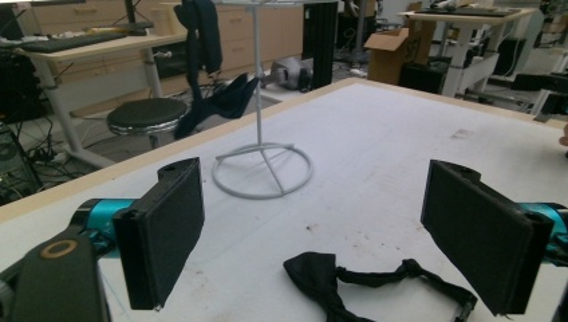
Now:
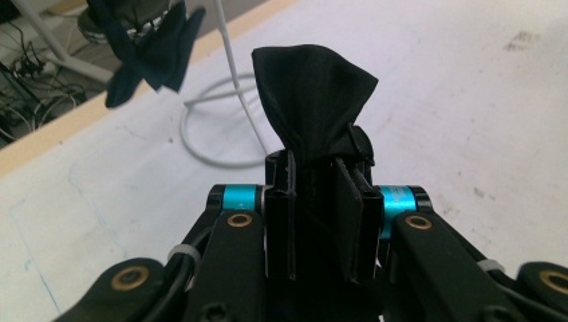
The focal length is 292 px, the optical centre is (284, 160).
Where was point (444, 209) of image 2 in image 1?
[417, 227]
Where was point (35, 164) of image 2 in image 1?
[91, 191]
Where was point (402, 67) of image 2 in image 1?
[379, 145]
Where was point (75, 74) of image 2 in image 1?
[83, 164]
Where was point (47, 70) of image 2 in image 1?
[57, 159]
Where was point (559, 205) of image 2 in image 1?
hidden
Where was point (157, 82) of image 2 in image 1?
[227, 114]
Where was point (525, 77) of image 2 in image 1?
[466, 154]
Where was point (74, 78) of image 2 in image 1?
[80, 167]
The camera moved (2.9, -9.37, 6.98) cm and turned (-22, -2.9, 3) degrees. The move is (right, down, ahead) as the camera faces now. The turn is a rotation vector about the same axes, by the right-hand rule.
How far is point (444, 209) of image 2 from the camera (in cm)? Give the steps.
Same point in image 1: (417, 227)
Lens distortion: small
With the camera's turn undone = (417, 227) rotated by (22, 2.9, -3) degrees = (435, 106)
Shift in y = 106 - 209 = -103 px
Pixels from centre = 106 - 160 = -54 px
Depth = (focal length × move down - pixels from centre × move ahead) / shift = (292 × (-9.37) - (-54) × 6.98) / (-103) = (-2736.04 - (-376.92)) / (-103) = -2359.12 / (-103) = 22.9 cm
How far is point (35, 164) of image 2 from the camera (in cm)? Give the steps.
Same point in image 1: (91, 191)
Lens distortion: small
With the camera's turn undone = (91, 191) rotated by (22, 2.9, -3) degrees = (106, 87)
Shift in y = 87 - 164 = -77 px
Pixels from centre = 87 - 160 = -73 px
Depth = (focal length × move down - pixels from centre × move ahead) / shift = (292 × (-9.37) - (-73) × 6.98) / (-77) = (-2736.04 - (-509.54)) / (-77) = -2226.5 / (-77) = 28.9 cm
